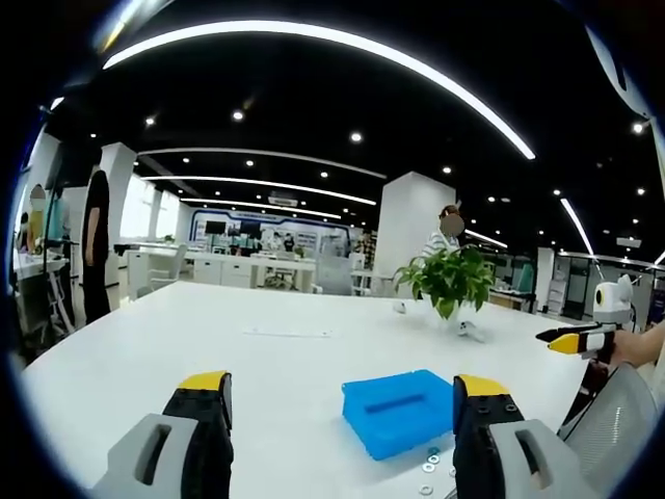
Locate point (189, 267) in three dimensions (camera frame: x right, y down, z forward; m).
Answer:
(-2.241, -0.043, 2.585)

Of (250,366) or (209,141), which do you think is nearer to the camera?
(250,366)

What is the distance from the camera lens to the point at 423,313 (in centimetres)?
100.9

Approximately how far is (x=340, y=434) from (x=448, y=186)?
3.651 meters

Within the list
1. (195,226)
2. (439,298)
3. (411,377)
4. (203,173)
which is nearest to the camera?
(411,377)

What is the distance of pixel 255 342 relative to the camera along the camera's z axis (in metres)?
0.472

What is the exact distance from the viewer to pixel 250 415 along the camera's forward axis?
0.235 metres

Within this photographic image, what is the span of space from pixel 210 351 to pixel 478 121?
2932 millimetres

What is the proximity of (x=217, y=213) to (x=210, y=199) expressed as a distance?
493 mm

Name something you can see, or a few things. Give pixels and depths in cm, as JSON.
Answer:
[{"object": "white desk", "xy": [261, 364], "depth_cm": 38.3}, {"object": "potted plant", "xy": [449, 279], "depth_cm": 65.9}, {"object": "blue container", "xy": [397, 411], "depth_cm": 28.9}]

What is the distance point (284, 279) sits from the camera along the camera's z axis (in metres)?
4.635

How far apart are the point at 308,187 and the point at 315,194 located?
0.852ft

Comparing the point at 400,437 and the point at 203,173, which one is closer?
the point at 400,437

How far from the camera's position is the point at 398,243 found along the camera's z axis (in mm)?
3114

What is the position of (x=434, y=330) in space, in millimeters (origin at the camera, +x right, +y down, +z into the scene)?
(336, 222, 752)

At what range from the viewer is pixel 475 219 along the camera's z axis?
4.369 meters

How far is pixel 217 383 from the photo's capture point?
8.2 cm

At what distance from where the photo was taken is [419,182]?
2.948m
